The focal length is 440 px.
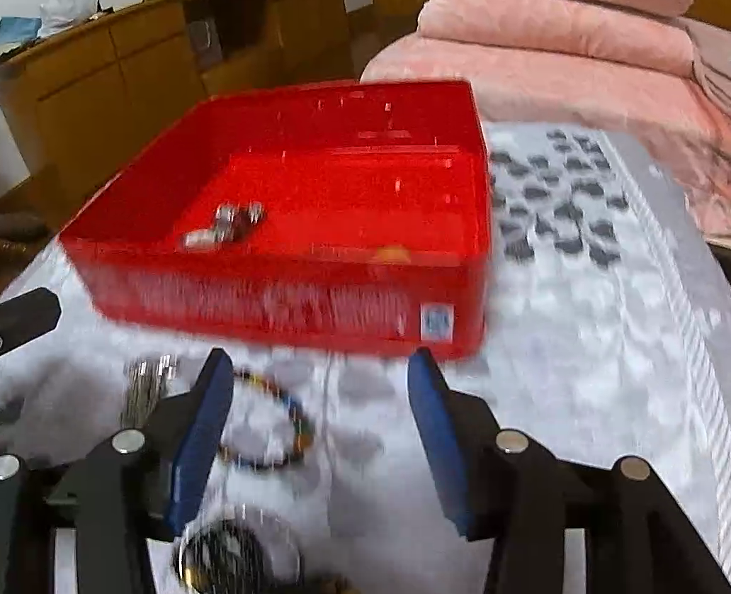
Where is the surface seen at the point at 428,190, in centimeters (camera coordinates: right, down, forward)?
(5.0, -8.1, 32.8)

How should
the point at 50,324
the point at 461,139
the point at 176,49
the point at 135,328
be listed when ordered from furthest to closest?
the point at 176,49 > the point at 461,139 > the point at 135,328 > the point at 50,324

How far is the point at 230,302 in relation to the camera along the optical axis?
0.693 ft

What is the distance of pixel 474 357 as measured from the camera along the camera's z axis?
214 mm

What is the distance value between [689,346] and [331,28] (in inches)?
108.51

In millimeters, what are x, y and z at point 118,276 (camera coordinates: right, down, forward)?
(-138, -9, 217)

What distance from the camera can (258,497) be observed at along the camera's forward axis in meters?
0.172

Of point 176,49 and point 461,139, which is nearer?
point 461,139

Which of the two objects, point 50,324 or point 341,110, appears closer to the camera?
point 50,324

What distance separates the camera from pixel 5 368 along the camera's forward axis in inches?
8.98

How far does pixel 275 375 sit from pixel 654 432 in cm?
19.3

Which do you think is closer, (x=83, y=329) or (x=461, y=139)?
(x=83, y=329)

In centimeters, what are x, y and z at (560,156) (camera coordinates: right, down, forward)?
(17.6, -11.9, 34.5)

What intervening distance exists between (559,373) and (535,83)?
0.648 m

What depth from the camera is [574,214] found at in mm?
285

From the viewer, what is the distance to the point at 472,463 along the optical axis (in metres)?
0.077

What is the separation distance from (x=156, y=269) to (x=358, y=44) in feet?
9.513

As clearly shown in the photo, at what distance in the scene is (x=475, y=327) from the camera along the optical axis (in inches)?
7.90

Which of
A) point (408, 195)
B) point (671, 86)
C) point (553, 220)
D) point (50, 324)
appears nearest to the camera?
point (50, 324)

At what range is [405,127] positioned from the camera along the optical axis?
0.357 metres

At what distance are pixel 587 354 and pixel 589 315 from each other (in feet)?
0.089

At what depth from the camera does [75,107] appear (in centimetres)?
119.5

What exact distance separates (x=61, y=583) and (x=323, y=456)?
0.475 feet
